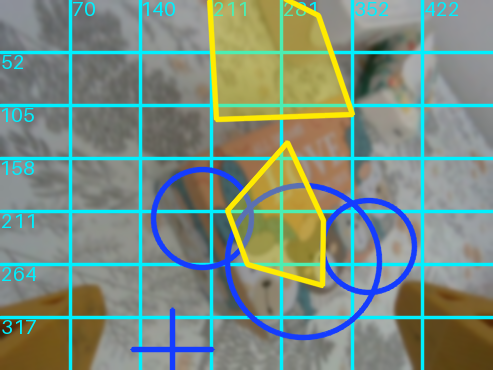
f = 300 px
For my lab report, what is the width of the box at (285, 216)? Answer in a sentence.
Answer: I'd estimate 13 centimeters.
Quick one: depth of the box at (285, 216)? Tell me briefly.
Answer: About 20 centimeters from the camera.
